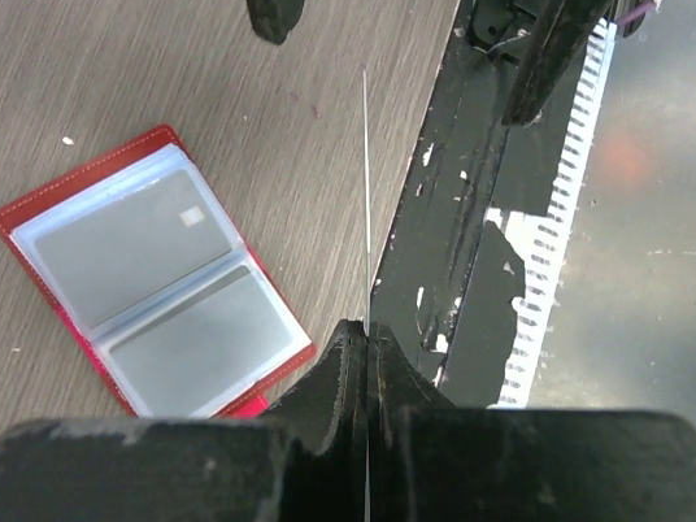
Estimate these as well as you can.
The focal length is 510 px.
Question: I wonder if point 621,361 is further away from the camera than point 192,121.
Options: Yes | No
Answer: Yes

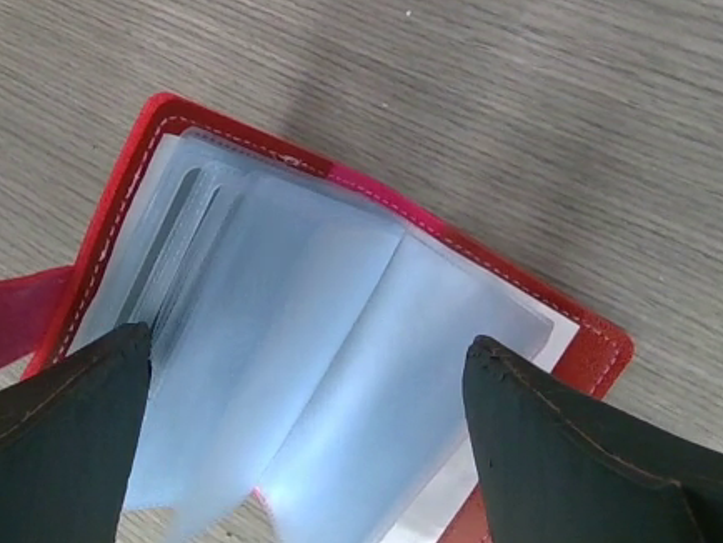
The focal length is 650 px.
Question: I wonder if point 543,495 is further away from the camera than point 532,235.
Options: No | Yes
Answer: No

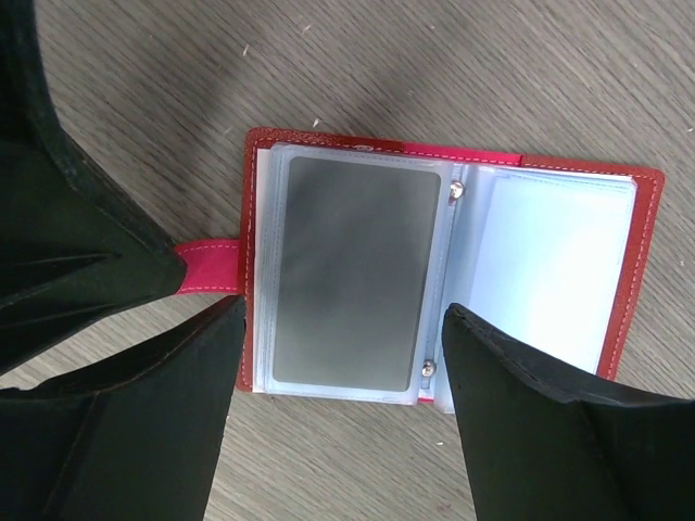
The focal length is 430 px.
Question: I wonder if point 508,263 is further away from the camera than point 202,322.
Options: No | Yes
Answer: Yes

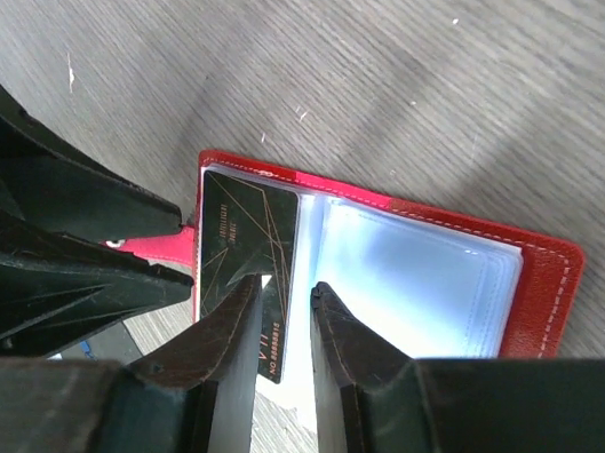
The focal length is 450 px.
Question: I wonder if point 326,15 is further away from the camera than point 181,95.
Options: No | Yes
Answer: No

